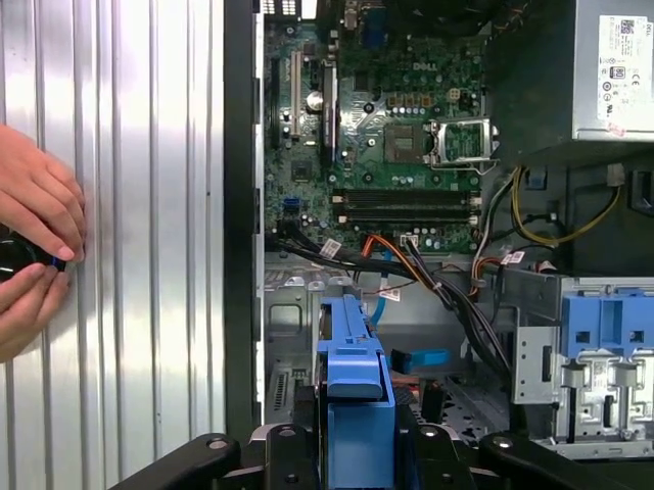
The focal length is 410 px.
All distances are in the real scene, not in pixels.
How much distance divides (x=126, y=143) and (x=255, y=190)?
241 mm

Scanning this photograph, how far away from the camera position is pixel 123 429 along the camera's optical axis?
0.453m

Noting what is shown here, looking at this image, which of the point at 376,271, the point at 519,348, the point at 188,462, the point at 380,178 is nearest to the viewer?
the point at 188,462

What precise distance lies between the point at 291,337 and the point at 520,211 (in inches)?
11.63

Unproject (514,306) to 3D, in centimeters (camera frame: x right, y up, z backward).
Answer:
(17.6, -5.3, -37.3)

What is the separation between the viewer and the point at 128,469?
0.456 metres

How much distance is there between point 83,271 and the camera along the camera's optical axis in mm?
442

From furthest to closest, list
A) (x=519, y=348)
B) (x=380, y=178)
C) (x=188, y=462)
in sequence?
(x=380, y=178) > (x=519, y=348) > (x=188, y=462)

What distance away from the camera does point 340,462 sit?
126 mm

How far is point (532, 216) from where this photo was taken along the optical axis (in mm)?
457

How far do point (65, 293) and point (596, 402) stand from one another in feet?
1.643

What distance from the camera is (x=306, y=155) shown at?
1.418 ft

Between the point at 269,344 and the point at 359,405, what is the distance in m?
0.338

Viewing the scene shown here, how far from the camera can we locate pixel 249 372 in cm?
28.2

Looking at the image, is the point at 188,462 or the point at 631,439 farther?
the point at 631,439

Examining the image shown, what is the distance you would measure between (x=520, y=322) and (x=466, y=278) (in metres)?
0.100

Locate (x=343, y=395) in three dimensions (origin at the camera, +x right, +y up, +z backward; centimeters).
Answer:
(0.6, -4.5, -12.6)

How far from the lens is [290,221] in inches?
15.52

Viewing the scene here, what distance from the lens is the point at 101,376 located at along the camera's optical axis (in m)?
0.448

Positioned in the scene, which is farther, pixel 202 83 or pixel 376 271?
pixel 202 83

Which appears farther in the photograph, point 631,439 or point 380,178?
point 380,178

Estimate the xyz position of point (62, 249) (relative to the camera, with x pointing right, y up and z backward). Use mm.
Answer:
(-255, 0, -391)

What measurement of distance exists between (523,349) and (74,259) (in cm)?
43.2
